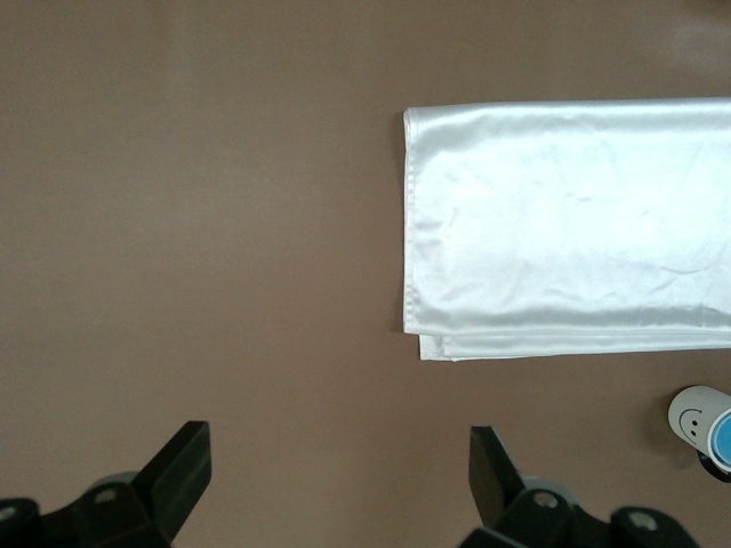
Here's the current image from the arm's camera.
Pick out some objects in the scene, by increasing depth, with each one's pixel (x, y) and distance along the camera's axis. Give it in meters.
white smiley mug: [700, 416]; 0.601 m
white folded cloth: [532, 228]; 0.624 m

